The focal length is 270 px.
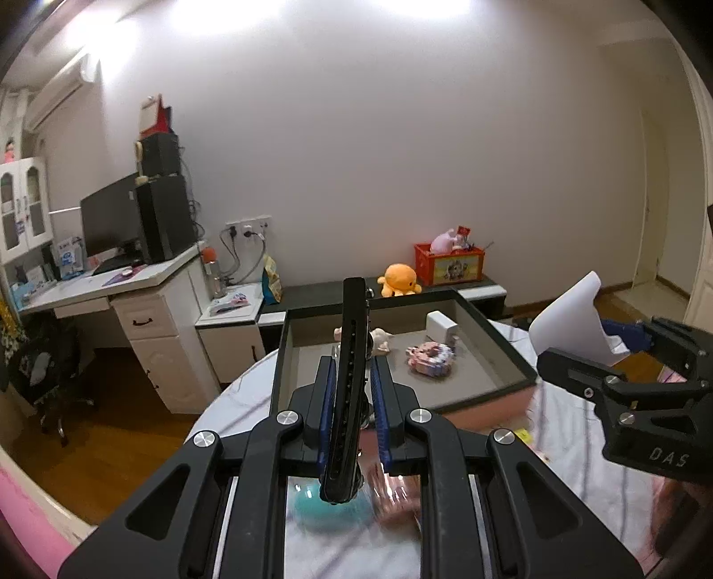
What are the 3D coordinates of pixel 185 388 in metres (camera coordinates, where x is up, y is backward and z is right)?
(-0.433, -1.038, -0.749)

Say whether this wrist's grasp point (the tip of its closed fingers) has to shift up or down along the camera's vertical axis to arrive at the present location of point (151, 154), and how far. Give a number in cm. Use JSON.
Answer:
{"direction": "up", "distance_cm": 63.2}

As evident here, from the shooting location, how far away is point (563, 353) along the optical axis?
0.104m

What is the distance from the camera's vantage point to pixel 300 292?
136.9cm

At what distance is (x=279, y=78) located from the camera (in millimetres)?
1012

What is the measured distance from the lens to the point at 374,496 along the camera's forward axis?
0.584ft

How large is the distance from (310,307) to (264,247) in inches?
40.51

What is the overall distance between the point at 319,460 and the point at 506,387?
0.233 m

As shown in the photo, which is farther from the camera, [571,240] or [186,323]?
[571,240]

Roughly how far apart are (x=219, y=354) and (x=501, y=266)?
1678 millimetres

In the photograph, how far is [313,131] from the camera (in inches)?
45.32

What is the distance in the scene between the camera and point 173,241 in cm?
101.1

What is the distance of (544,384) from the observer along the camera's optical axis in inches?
10.98

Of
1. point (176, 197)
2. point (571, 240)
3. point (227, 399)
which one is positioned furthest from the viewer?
point (571, 240)

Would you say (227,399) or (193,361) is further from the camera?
(193,361)

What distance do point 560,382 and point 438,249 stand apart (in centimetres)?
127.2

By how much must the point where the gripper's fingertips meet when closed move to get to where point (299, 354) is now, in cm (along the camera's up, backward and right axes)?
(-5.7, -27.0, -7.6)

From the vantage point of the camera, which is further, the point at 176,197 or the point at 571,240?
the point at 571,240

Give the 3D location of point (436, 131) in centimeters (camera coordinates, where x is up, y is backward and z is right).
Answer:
(84.2, -120.4, 45.1)

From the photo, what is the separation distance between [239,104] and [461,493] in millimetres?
1508

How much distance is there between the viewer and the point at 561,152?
50.28 inches

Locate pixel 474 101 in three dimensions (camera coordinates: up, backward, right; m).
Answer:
(1.065, -1.138, 0.695)

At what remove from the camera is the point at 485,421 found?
0.239 m

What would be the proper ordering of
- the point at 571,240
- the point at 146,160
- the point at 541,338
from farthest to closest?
the point at 571,240, the point at 146,160, the point at 541,338

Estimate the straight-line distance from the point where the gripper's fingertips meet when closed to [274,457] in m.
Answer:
0.072

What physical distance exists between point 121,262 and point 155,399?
0.779 m

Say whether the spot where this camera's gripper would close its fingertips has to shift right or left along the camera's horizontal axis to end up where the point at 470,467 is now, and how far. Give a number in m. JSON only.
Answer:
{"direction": "right", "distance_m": 0.037}
